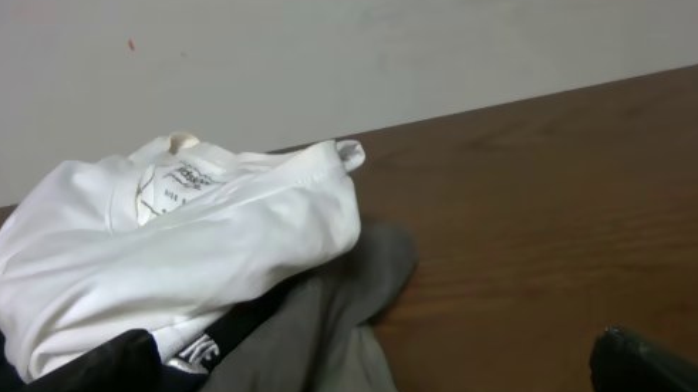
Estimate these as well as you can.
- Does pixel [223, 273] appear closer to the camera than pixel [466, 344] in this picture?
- Yes.
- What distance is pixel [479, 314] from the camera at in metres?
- Depth: 0.319 m.
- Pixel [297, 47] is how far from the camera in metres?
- It's 0.568 m away.
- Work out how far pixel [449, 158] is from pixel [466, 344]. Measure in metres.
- Looks like 0.262 m.
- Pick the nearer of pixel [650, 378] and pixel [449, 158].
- Closer: pixel [650, 378]
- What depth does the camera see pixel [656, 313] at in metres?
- Looks like 0.289 m.
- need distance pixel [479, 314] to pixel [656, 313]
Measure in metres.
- About 0.113 m apart.
